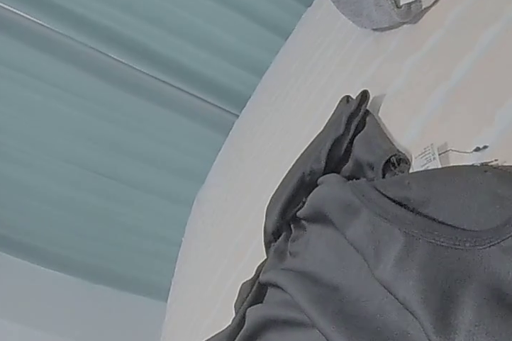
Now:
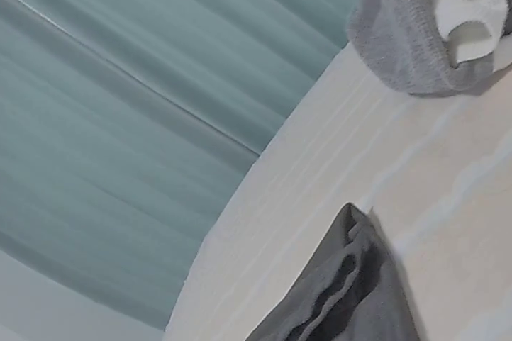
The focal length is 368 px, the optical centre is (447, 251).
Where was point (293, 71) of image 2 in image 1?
[263, 33]
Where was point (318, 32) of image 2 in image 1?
out of view
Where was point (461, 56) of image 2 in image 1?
[402, 1]
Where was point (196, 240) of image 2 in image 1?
[187, 206]
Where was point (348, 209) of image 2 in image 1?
[342, 99]
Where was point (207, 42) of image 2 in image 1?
[180, 16]
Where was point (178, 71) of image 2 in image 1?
[155, 46]
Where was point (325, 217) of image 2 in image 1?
[323, 119]
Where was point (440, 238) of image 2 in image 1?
[396, 96]
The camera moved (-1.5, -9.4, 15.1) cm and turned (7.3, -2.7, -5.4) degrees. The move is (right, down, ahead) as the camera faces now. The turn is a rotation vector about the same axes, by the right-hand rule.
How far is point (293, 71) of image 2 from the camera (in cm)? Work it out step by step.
In image 1: (263, 33)
Lens distortion: too large to triangulate
Estimated depth ≈ 131.3 cm
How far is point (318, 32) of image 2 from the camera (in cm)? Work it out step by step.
In image 1: out of view, so can't triangulate
Estimated depth ≈ 123.1 cm
